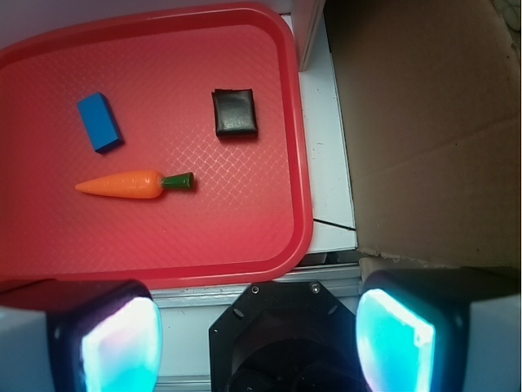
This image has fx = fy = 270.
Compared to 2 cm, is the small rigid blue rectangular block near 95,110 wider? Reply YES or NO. YES.
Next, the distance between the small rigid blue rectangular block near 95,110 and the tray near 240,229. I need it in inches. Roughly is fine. 9 in.
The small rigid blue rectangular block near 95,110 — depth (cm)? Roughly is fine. 31 cm.
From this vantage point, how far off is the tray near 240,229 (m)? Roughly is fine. 0.31 m.
